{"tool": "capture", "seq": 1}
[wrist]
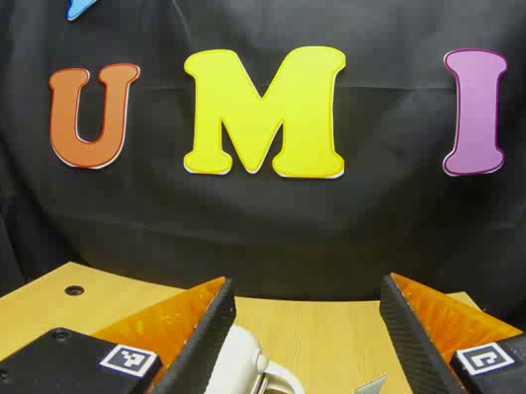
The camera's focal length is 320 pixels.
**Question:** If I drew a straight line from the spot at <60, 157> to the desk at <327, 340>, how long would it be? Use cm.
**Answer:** Close to 81.1 centimetres.

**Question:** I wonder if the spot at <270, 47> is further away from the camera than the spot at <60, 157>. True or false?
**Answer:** false

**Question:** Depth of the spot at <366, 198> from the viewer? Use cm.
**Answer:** Roughly 61.9 centimetres.

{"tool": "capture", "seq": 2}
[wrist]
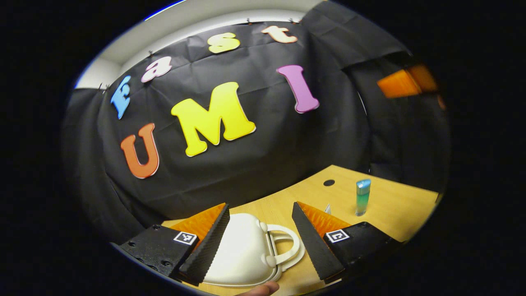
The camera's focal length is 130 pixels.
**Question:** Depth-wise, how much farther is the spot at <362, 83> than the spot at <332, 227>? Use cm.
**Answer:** 38.3 centimetres, approximately.

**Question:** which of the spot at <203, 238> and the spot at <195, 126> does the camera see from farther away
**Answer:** Farther: the spot at <195, 126>

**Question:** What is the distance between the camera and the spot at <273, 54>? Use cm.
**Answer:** About 53.8 centimetres.

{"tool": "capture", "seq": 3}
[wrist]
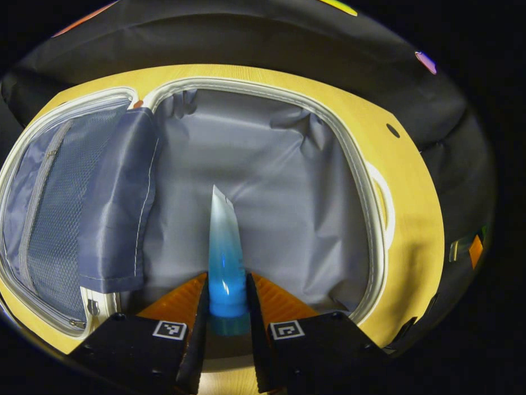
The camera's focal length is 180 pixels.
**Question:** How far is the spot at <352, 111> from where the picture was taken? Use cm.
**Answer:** Maybe 34.3 centimetres.

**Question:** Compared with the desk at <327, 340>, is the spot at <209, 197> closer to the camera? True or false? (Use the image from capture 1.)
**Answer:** false

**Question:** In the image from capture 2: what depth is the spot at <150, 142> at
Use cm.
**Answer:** Depth: 48.5 centimetres.

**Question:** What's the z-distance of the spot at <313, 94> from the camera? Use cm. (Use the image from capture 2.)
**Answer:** I'd estimate 59.3 centimetres.

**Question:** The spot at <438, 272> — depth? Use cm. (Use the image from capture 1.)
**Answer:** Approximately 64.2 centimetres.

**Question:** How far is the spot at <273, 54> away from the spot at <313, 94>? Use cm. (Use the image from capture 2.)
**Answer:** roughly 34.2 centimetres

